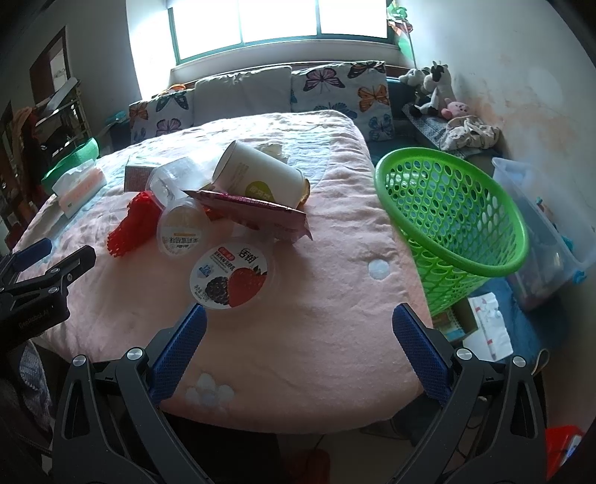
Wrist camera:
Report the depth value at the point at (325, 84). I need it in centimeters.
roughly 100.4 centimeters
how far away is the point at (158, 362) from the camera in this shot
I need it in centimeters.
roughly 6.2 centimeters
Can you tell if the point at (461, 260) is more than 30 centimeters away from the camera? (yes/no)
no
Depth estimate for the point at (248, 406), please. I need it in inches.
roughly 5.2 inches
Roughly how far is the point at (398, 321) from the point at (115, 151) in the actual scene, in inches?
roughly 78.8 inches
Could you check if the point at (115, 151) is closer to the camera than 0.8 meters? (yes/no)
no
